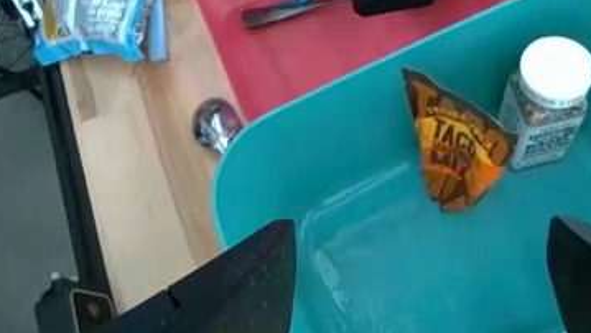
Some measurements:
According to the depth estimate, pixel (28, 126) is 160 cm from the camera.
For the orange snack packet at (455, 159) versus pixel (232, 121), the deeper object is pixel (232, 121).
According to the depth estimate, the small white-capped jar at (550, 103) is 30 cm from the camera.
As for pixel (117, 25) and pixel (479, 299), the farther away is pixel (117, 25).
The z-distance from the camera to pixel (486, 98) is 38 cm.
